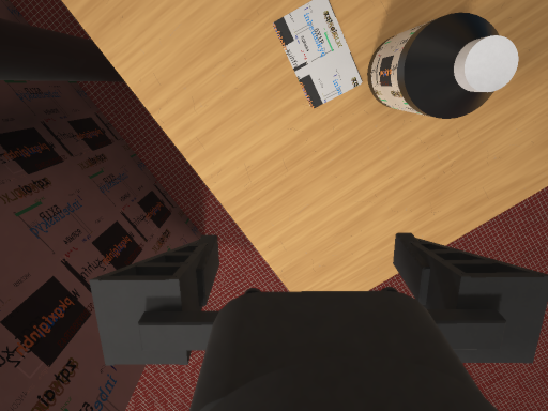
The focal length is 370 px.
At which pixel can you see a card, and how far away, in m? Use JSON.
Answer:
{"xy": [318, 51], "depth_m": 0.347}

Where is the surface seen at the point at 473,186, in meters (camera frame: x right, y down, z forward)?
(0.208, -0.020, 0.388)

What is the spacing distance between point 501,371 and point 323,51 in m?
1.511

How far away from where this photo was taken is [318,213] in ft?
1.303

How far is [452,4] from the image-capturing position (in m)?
0.335

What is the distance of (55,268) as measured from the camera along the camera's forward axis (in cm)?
61.1

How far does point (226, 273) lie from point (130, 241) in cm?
47.1

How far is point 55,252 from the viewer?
63.1cm

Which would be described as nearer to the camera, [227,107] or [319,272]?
[227,107]

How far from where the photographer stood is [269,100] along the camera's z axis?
14.21 inches

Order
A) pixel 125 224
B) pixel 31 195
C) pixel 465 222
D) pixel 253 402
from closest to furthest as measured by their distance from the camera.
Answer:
pixel 253 402
pixel 465 222
pixel 31 195
pixel 125 224

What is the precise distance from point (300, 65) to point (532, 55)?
21.8cm

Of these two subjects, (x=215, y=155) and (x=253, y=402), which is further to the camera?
(x=215, y=155)

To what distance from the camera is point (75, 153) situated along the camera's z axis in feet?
2.795

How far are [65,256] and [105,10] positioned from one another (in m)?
0.458

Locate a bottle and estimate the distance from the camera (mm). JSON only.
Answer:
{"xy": [442, 66], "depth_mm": 231}

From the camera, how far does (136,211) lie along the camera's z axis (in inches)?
36.91

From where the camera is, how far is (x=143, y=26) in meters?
0.341

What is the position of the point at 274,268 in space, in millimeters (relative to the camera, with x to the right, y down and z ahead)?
(1, 70, 417)
